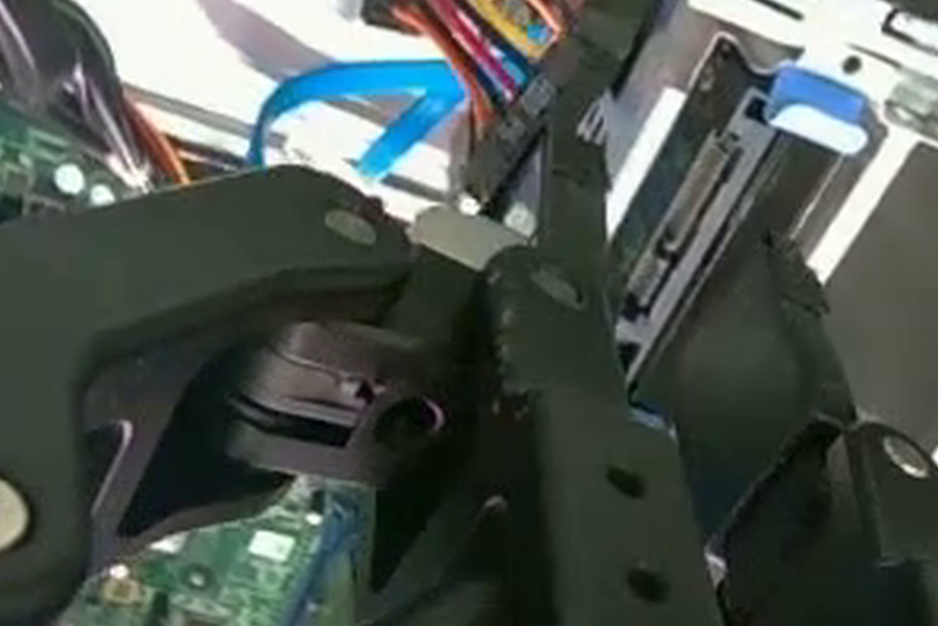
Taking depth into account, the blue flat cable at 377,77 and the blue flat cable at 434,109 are 6.0 cm apart.
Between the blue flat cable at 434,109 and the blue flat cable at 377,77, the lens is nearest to the blue flat cable at 377,77.
